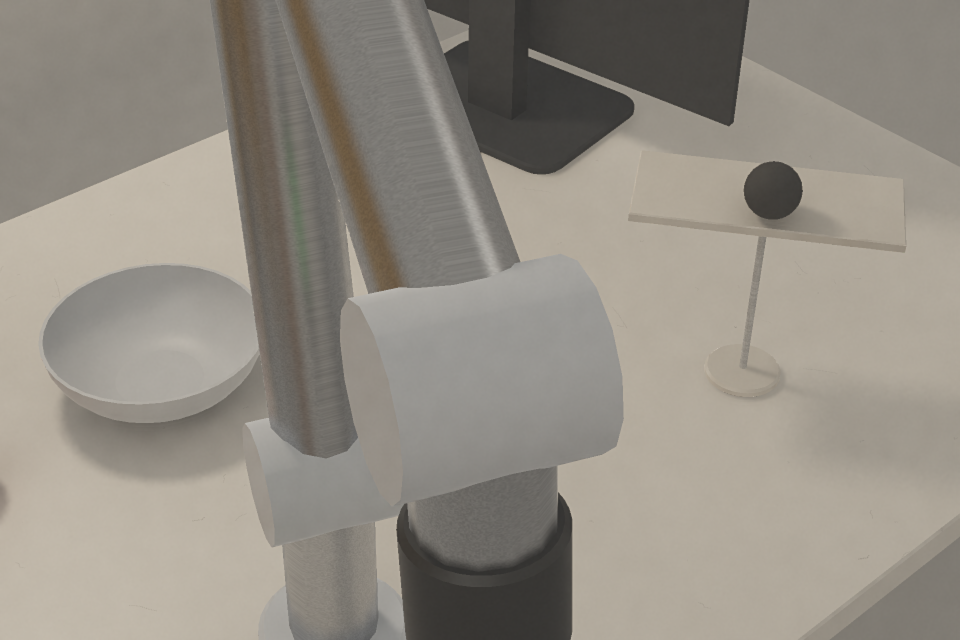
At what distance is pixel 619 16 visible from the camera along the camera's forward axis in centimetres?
151.5

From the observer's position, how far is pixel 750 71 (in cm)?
173.5

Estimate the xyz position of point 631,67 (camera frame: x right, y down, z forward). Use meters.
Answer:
(0.142, -0.237, 1.537)

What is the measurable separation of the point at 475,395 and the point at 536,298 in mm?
43

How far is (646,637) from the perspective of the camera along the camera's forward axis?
3.710ft

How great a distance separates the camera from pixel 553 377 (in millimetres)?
574

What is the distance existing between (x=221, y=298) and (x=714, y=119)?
483 mm

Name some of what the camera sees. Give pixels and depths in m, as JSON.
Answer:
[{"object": "monitor", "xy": [597, 41], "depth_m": 1.547}]

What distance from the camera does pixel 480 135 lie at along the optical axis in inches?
63.40

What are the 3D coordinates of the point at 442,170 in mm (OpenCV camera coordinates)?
(-14, -56, 614)

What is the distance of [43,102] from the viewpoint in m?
1.694

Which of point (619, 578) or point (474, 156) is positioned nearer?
point (474, 156)

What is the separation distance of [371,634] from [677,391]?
37.3 centimetres

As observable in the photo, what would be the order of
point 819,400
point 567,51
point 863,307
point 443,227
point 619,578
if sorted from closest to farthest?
point 443,227
point 619,578
point 819,400
point 863,307
point 567,51

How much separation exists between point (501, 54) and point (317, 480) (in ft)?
2.402

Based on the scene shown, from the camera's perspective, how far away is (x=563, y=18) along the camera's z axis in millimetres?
1559

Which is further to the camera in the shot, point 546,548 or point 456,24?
point 456,24

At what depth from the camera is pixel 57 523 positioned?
1.207 meters
